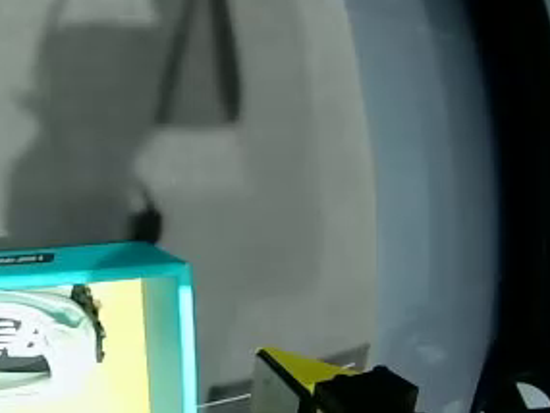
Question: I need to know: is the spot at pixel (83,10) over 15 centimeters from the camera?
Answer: Yes.

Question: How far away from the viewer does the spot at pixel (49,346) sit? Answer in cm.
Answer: 23.9 centimeters.

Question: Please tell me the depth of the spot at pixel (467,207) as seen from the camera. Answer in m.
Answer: 1.658 meters.

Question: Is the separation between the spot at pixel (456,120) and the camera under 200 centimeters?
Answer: Yes.

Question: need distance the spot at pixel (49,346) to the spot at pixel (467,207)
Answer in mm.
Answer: 1749 millimeters.

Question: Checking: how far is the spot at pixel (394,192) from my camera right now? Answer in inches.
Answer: 56.3 inches.

